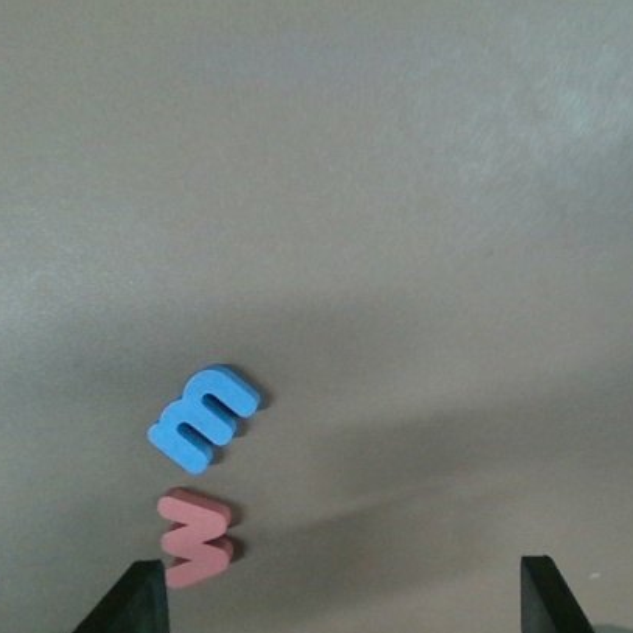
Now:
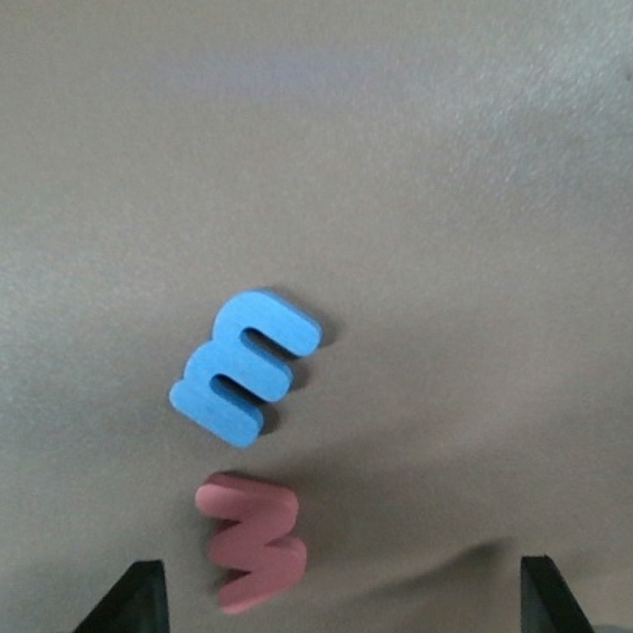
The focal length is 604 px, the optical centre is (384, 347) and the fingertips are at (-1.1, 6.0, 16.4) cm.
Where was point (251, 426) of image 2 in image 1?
[203, 460]
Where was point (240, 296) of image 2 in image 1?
[204, 371]
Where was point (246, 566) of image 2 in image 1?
[188, 556]
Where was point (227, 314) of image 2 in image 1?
[194, 383]
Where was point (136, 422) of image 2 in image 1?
[119, 444]
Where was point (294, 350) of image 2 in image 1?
[238, 413]
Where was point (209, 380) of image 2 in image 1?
[176, 425]
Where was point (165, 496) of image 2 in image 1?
[136, 499]
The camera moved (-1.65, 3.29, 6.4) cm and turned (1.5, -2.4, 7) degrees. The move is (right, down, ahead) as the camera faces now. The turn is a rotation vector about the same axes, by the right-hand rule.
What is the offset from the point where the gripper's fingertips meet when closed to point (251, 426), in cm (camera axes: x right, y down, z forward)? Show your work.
Match in image 1: (203, 460)
Lens distortion: small
With the camera's turn undone = (203, 460) rotated by (-1.5, 2.4, -7) degrees = (245, 495)
Parallax in y = 495 - 426 = 69 px
Pixels from centre = 495 - 347 = 148 px
Depth = (focal length * move down - pixels from centre * move ahead) / parallax = (604 * 3.29 - 148 * 6.4) / 69 = (1987.16 - 947.2) / 69 = 1039.96 / 69 = 15.1 cm
Right of the camera = (x - centre x) * depth / focal length = (251 - 384) * 15.1 / 604 = -3.3 cm
Down from the camera = (y - centre y) * depth / focal length = (426 - 347) * 15.1 / 604 = 2.0 cm
Offset = (right, down, depth) - fingertips = (-3.3, 2.0, 15.1) - (-1.1, 6.0, 16.4) = (-2.2, -4.0, -1.3) cm
Between the fingers? no
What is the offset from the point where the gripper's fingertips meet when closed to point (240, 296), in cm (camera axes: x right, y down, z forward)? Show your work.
Match in image 1: (204, 371)
Lens distortion: small
With the camera's turn undone = (204, 371) rotated by (-1.5, 2.4, -7) degrees = (236, 406)
Parallax in y = 406 - 296 = 110 px
Pixels from centre = 406 - 347 = 59 px
Depth = (focal length * move down - pixels from centre * move ahead) / parallax = (604 * 3.29 - 59 * 6.4) / 110 = (1987.16 - 377.6) / 110 = 1609.56 / 110 = 14.6 cm
Right of the camera = (x - centre x) * depth / focal length = (240 - 384) * 14.6 / 604 = -3.5 cm
Down from the camera = (y - centre y) * depth / focal length = (296 - 347) * 14.6 / 604 = -1.2 cm
Offset = (right, down, depth) - fingertips = (-3.5, -1.2, 14.6) - (-1.1, 6.0, 16.4) = (-2.4, -7.2, -1.8) cm
Between the fingers? no
